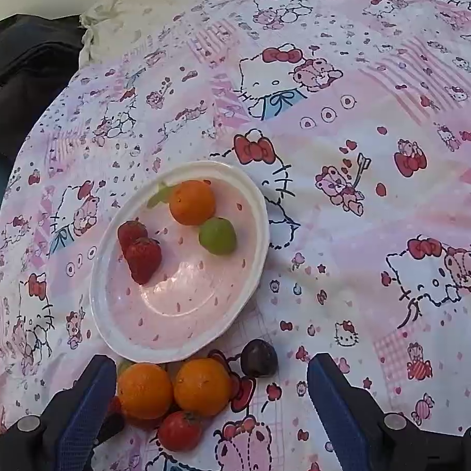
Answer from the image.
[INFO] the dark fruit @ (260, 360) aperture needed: 2.5 centimetres
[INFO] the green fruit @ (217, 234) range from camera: 26.1 centimetres
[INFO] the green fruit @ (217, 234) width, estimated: 3.2 centimetres
